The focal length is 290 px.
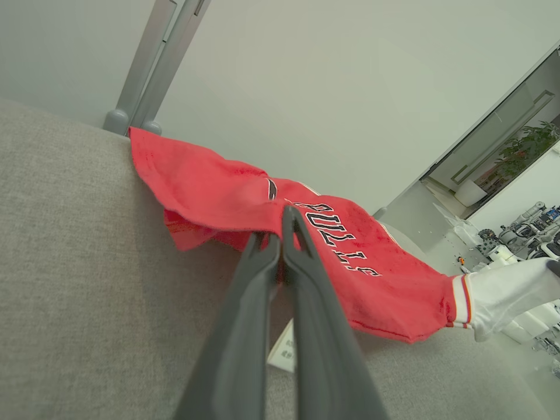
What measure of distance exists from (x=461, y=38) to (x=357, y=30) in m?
0.337

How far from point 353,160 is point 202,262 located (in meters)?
0.777

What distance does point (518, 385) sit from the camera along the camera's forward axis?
405 mm

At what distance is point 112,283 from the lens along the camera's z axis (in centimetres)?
16.4

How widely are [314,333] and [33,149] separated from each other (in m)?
0.246

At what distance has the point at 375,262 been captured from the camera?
361 millimetres

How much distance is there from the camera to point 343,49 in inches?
24.66

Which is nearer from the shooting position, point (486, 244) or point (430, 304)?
point (430, 304)

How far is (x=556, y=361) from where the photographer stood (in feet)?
6.634

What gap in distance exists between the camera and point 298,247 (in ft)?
0.293

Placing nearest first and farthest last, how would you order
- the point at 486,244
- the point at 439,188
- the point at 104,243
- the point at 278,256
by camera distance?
the point at 278,256, the point at 104,243, the point at 486,244, the point at 439,188

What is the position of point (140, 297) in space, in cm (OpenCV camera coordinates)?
(-8.3, 5.2, 16.8)

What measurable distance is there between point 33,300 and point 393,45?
795 millimetres

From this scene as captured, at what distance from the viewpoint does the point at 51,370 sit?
120 mm

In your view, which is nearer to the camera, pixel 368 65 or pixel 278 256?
pixel 278 256

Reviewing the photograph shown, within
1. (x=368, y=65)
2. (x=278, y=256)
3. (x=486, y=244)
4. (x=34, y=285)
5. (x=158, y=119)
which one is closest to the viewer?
(x=278, y=256)

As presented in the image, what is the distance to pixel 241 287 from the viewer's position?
7.2cm

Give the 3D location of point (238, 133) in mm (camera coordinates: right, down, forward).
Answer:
(-100, -185, 678)

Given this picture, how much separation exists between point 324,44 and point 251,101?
0.198 metres

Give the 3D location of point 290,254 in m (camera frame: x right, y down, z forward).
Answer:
(0.003, 0.013, 0.083)

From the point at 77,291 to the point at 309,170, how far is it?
0.759 metres

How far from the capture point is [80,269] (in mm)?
158

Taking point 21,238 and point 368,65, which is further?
point 368,65
